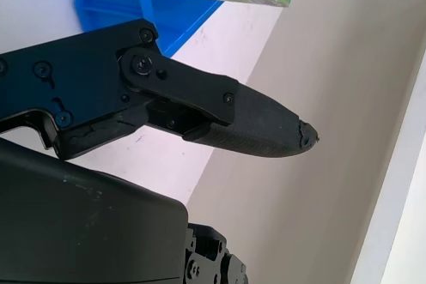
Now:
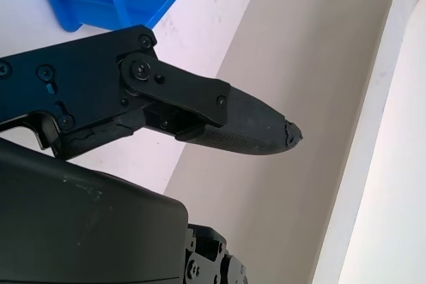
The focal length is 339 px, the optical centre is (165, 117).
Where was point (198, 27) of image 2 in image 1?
[229, 34]
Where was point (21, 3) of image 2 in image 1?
[51, 14]
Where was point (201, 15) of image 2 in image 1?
[232, 22]
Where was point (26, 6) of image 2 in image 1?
[55, 17]
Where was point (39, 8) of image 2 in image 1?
[69, 18]
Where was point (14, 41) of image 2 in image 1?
hidden
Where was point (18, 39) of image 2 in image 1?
hidden
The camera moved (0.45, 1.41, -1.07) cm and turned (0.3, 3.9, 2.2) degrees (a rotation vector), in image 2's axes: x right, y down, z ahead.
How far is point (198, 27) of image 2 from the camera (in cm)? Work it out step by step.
Match in image 1: (229, 34)
Lens distortion: small
Corrected for the turn = (229, 34) rotated by (-0.3, -3.9, -2.2) degrees = (202, 35)
Disparity in y = 35 - 27 = 8 px, too small to triangulate
Estimated depth ≈ 47.5 cm
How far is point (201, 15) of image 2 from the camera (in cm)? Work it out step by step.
Match in image 1: (232, 22)
Lens distortion: small
Corrected for the turn = (232, 22) rotated by (-0.3, -3.9, -2.2) degrees = (205, 23)
Disparity in y = 23 - 15 = 8 px, too small to triangulate
Estimated depth ≈ 47.1 cm
